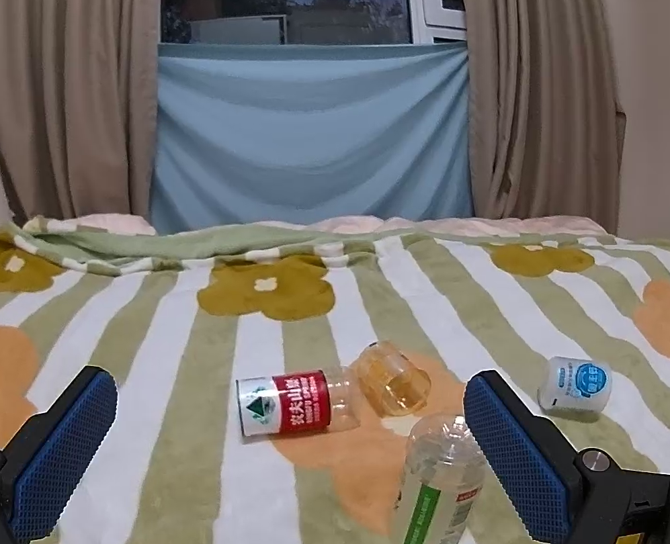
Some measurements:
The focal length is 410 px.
estimated depth of the surface at (x=115, y=367):
47.3 centimeters
estimated depth of the surface at (x=164, y=450):
35.0 centimeters
estimated depth of the surface at (x=467, y=222):
112.3 centimeters
estimated depth of the surface at (x=621, y=383):
41.4 centimeters
estimated depth of the surface at (x=641, y=194):
107.8 centimeters
estimated depth of the surface at (x=531, y=256):
75.6 centimeters
